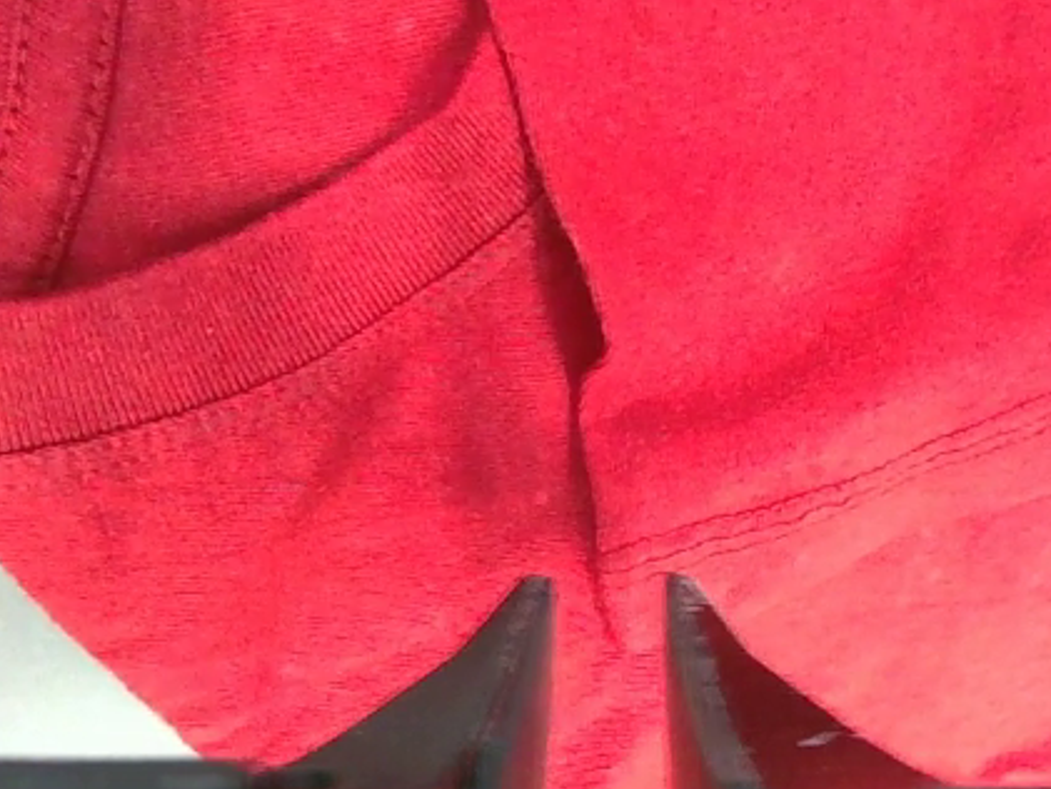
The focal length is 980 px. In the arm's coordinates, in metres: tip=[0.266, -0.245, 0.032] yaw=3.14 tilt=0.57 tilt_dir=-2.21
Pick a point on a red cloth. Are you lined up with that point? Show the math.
Red cloth: at (967, 191)
Spot straight below the gripper: (573, 553)
Error right in the image ≈ 0.068 m
Error up in the image ≈ 0.055 m
Image right, in the arm's axes = (cos(yaw), sin(yaw)) = (cos(3.14), sin(3.14)) = (-1.000, 0.002)
Image up, in the arm's axes = (-sin(yaw), cos(yaw)) = (-0.002, -1.000)
Move = error right × image right + error up × image up = 0.068 × (-1.000, 0.002) + 0.055 × (-0.002, -1.000) = (-0.068, -0.055) m
New position = tip + move = (0.266, -0.245) + (-0.068, -0.055) = (0.198, -0.300) m
Length of the move = √((-0.068)² + (-0.055)²) = 0.087 m
Lined up (within 0.02 m)? 0.087 ≥ 0.02, so no
